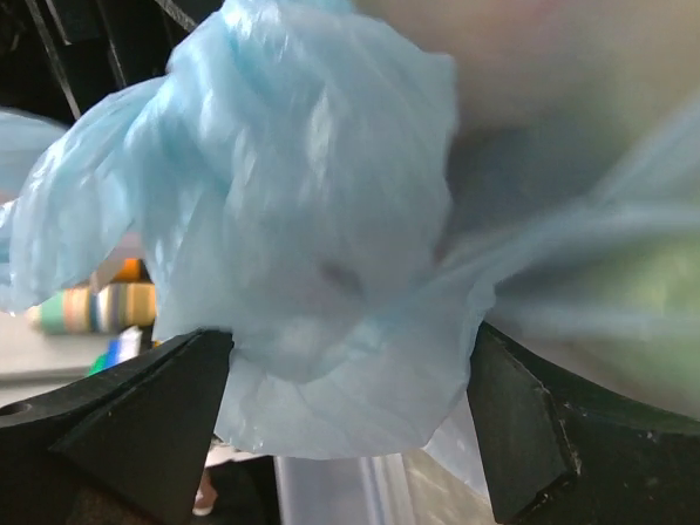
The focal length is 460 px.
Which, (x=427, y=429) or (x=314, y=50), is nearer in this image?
(x=314, y=50)

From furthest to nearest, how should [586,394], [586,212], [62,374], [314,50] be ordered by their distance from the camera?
[62,374], [586,212], [314,50], [586,394]

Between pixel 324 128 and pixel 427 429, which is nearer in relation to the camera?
pixel 324 128

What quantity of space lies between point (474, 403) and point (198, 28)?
0.121m

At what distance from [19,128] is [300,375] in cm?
18.9

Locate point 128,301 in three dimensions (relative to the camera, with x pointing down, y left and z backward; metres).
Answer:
(0.207, 1.168, -2.445)

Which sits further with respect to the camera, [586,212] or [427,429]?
[586,212]

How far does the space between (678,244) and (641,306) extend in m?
0.026

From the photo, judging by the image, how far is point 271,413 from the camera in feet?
0.486

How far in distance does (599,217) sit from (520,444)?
10.9cm

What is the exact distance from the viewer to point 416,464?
361 mm

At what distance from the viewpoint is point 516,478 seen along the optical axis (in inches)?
3.67

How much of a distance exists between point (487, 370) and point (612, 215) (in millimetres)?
91

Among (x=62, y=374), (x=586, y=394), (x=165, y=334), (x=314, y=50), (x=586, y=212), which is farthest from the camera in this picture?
(x=62, y=374)

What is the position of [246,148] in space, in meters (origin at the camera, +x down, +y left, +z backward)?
(-0.027, 0.024, -0.108)

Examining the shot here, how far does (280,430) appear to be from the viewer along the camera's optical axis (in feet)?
0.491

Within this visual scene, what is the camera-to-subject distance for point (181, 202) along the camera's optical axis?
11.6 cm

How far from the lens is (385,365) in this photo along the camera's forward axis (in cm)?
13.7

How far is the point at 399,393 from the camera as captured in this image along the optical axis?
13.8 cm

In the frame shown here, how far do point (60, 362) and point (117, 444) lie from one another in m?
2.892

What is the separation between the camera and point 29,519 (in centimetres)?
6.4

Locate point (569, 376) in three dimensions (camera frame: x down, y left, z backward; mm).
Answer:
(23, -44, -90)

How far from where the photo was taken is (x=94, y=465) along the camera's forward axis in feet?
0.243
